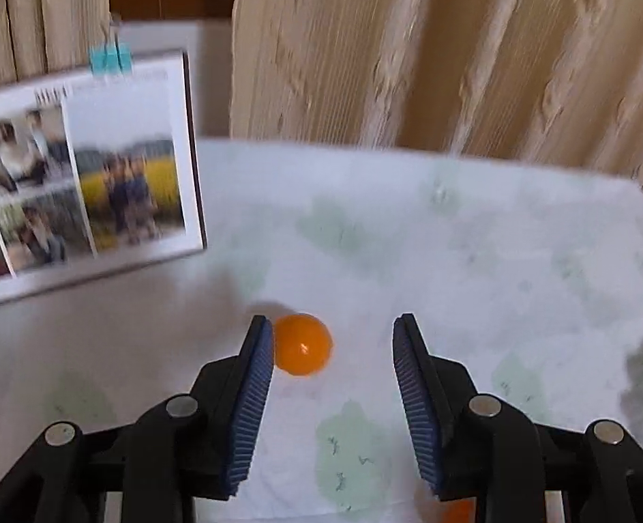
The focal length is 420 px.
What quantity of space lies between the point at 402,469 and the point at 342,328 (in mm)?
103

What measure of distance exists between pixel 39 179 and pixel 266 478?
0.733 ft

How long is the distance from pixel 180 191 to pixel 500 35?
0.455 m

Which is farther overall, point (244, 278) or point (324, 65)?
point (324, 65)

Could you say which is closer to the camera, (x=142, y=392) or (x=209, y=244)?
(x=142, y=392)

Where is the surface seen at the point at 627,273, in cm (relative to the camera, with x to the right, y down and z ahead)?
(32.5, 2.1, 36.0)

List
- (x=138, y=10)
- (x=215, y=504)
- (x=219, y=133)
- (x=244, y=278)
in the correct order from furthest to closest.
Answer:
(x=219, y=133), (x=138, y=10), (x=244, y=278), (x=215, y=504)

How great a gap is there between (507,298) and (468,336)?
0.058m

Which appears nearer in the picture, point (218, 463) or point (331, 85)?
point (218, 463)

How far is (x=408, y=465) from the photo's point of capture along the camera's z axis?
219 mm

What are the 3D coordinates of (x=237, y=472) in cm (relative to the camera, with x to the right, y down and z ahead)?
(-1.6, 4.0, 7.0)

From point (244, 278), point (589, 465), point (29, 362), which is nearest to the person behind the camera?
point (589, 465)

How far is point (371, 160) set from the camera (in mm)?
378

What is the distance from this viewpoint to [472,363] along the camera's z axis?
0.272 meters

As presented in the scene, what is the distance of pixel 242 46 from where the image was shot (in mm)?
476

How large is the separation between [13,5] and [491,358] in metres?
0.618

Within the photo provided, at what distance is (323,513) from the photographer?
0.641ft

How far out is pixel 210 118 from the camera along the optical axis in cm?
64.9

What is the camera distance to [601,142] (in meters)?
0.680

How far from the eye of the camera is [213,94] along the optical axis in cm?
61.7

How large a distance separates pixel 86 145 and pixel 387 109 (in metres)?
0.408

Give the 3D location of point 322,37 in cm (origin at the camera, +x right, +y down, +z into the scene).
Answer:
(0.0, -30.0, 50.9)

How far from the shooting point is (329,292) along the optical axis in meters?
0.297
